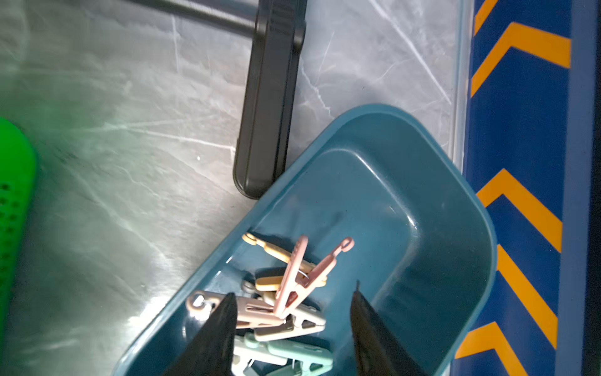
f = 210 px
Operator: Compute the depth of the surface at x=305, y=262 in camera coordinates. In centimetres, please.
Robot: 18.0cm or so.
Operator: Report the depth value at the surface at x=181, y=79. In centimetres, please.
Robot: I'd estimate 16.9cm.
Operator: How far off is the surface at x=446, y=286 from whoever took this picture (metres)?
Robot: 0.172m from the camera.
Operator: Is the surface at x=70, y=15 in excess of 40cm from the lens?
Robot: No
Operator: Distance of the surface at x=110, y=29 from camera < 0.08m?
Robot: No
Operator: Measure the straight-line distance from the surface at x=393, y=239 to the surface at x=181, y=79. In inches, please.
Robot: Around 9.1in.
